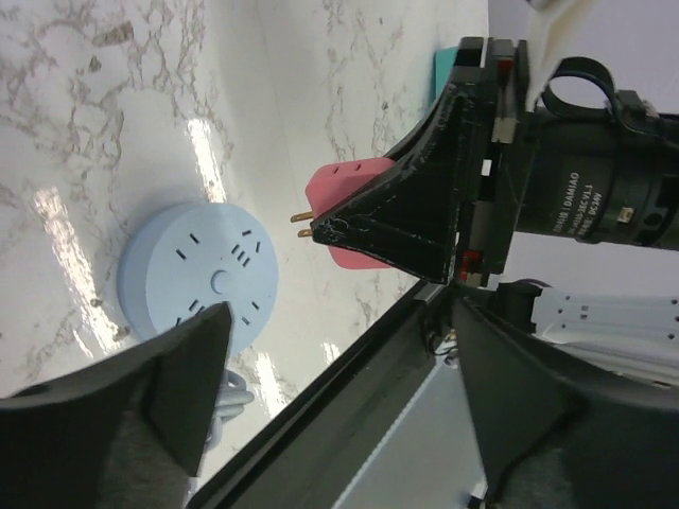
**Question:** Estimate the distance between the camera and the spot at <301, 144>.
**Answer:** 0.351 meters

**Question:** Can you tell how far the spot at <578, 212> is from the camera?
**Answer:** 0.167 meters

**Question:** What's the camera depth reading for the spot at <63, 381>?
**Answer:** 0.079 meters

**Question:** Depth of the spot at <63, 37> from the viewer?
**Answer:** 0.206 meters

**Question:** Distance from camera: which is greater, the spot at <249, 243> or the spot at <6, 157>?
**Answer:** the spot at <249, 243>

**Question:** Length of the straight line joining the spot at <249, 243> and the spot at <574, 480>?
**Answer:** 0.238 meters

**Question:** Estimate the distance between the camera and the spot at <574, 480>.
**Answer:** 0.071 meters

